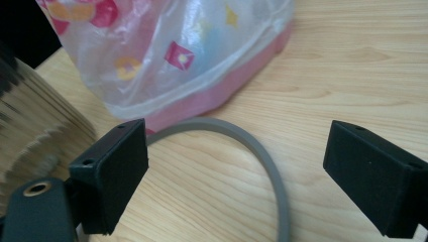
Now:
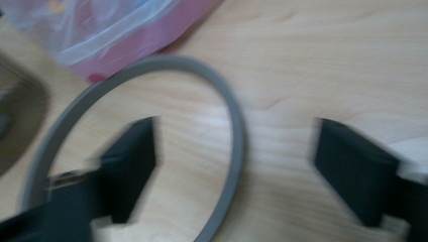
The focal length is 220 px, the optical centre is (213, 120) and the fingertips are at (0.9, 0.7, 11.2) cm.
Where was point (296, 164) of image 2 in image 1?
out of view
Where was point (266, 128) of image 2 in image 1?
[309, 205]
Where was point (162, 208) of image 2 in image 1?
out of view
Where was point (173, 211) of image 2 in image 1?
out of view
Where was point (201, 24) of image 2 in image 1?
[240, 91]
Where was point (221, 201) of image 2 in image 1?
out of view
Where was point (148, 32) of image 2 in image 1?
[197, 98]
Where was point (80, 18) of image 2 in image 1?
[143, 86]
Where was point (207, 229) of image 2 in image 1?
out of view
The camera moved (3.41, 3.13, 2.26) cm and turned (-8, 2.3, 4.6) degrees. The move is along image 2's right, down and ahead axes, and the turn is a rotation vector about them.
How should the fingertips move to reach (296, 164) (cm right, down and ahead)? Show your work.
Match in image 1: out of view, so can't triangulate
Depth by eye: about 14.8 cm
Right of the camera = (x - centre x) * depth / focal length = (296 - 213) * 14.8 / 220 = 5.6 cm
Down from the camera = (y - centre y) * depth / focal length = (164 - 120) * 14.8 / 220 = 3.0 cm
From the fingertips = (right, down, depth) - fingertips = (5.6, 3.0, 14.8) - (0.9, 0.7, 11.2) = (4.7, 2.3, 3.6) cm
Between the fingers? no
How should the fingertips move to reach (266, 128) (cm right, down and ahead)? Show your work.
Match in image 1: (309, 205)
Lens distortion: small
Corrected for the turn = (309, 205) rotated by (8, -2.3, -4.6) degrees = (300, 163)
Shift in y = 163 - 128 = 35 px
Pixels from centre = 163 - 120 = 43 px
Depth = (focal length * move down - pixels from centre * move ahead) / shift = (220 * 3.13 - 43 * 2.26) / 35 = (688.6 - 97.18) / 35 = 591.42 / 35 = 16.9 cm
Right of the camera = (x - centre x) * depth / focal length = (266 - 213) * 16.9 / 220 = 4.1 cm
Down from the camera = (y - centre y) * depth / focal length = (128 - 120) * 16.9 / 220 = 0.6 cm
From the fingertips = (right, down, depth) - fingertips = (4.1, 0.6, 16.9) - (0.9, 0.7, 11.2) = (3.2, -0.1, 5.7) cm
Between the fingers? no
